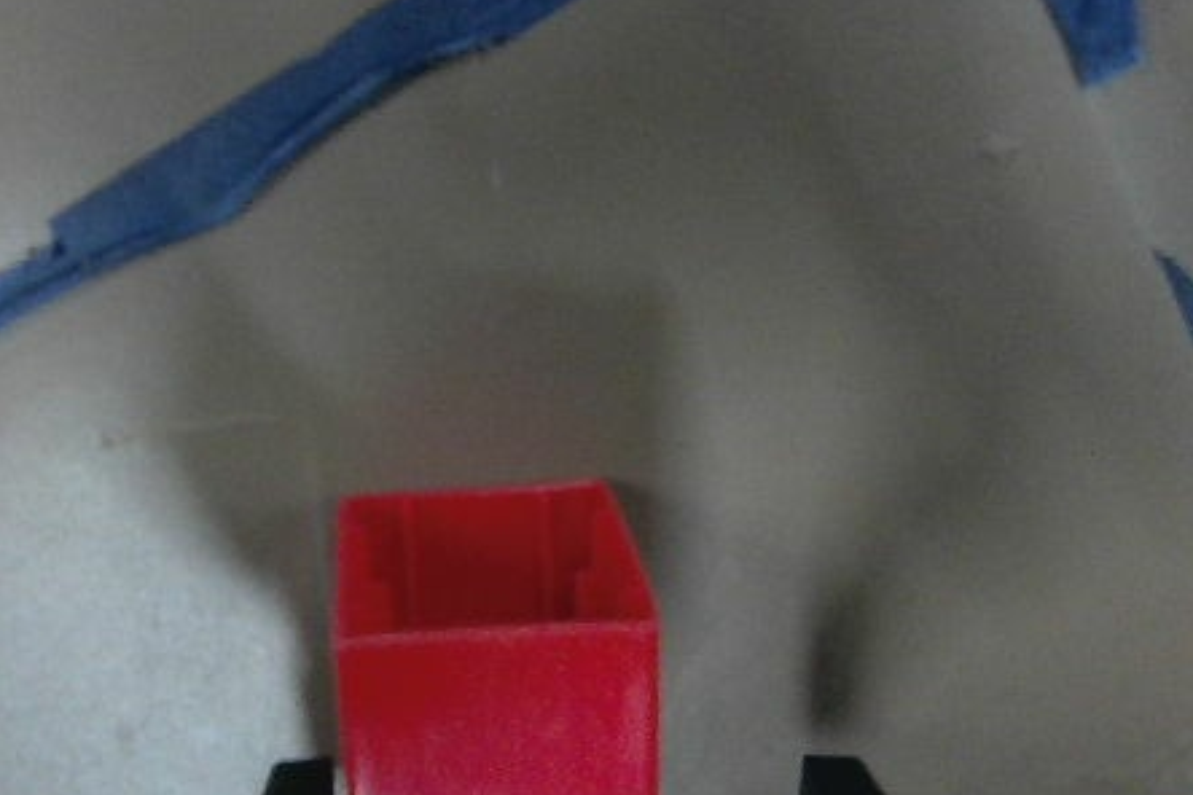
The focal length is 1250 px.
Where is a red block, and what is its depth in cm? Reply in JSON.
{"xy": [447, 747], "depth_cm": 12.0}
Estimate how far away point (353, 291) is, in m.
0.14
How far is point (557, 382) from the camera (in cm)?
14.2
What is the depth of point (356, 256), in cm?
13.5
